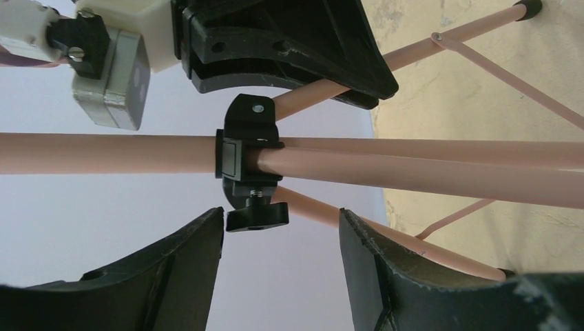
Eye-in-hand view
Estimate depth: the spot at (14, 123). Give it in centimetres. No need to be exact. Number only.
50

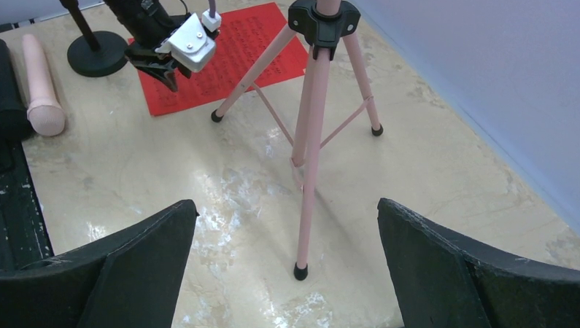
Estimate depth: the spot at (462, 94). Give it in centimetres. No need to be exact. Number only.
62

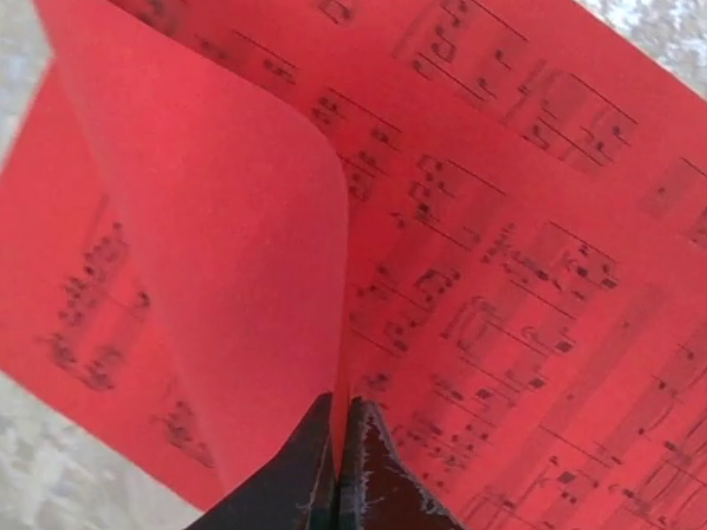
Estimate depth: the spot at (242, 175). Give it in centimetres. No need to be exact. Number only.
21

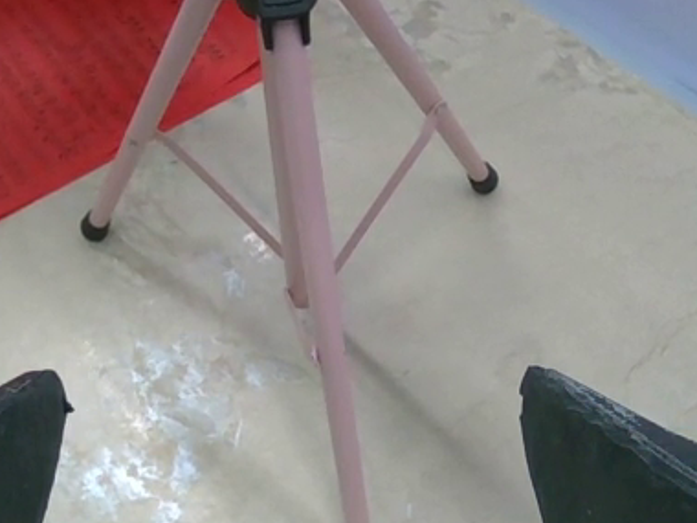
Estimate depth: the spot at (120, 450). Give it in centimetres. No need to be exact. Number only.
49

